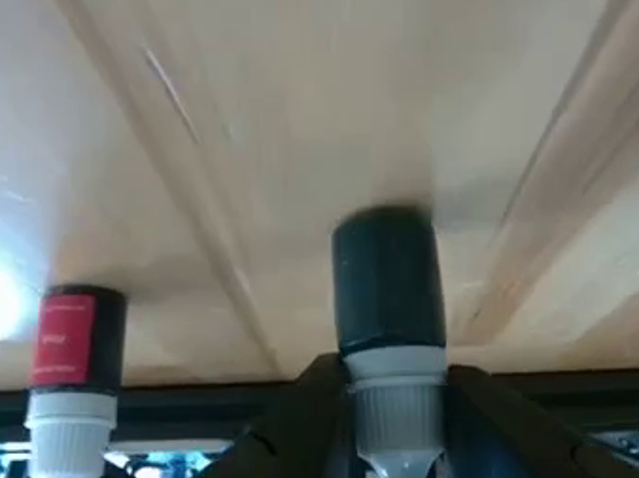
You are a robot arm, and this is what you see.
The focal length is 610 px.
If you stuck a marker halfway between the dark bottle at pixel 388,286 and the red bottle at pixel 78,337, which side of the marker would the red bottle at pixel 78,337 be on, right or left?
Left.
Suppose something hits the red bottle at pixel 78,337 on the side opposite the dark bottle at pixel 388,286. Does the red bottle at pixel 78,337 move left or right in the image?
Right.
